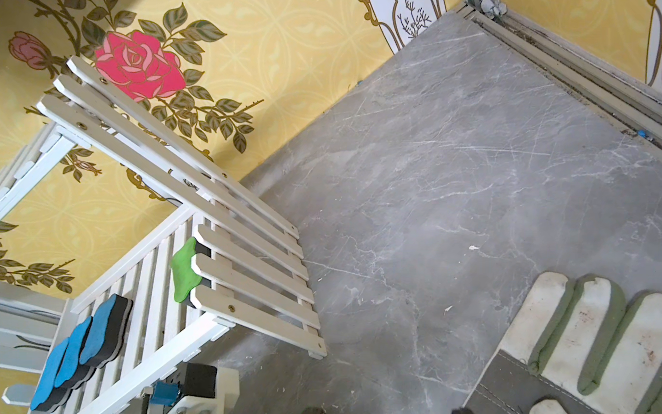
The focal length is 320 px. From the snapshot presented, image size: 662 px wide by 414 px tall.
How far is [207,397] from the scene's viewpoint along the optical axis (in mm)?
255

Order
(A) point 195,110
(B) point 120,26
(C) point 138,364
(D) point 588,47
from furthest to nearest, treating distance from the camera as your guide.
(A) point 195,110 → (B) point 120,26 → (D) point 588,47 → (C) point 138,364

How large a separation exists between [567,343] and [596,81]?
0.315m

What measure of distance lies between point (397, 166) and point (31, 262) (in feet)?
2.746

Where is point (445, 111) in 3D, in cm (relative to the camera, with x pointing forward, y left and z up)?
(47.0, -17.0, 12.9)

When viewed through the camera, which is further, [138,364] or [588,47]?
[588,47]

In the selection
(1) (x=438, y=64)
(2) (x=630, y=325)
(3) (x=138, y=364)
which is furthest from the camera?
(1) (x=438, y=64)

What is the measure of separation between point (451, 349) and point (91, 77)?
1.314 ft

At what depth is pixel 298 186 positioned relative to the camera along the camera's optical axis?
581 millimetres

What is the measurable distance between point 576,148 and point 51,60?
2.478ft

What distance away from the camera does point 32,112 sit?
63.4cm

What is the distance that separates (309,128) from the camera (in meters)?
0.665

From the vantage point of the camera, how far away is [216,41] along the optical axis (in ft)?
2.019

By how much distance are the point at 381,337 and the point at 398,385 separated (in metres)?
0.051

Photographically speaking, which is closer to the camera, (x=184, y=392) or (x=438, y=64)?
(x=184, y=392)

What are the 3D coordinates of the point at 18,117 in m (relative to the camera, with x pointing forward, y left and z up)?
(0.636, 0.504, 0.131)

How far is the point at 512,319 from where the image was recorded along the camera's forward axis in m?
0.272

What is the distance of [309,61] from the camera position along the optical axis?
0.658 m

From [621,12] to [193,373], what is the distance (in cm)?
54.5

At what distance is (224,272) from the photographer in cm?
31.2

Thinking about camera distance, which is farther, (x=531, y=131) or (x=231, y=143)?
(x=231, y=143)

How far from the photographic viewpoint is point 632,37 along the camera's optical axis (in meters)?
0.335

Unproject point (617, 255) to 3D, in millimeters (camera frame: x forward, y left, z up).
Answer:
(248, -251, -39)
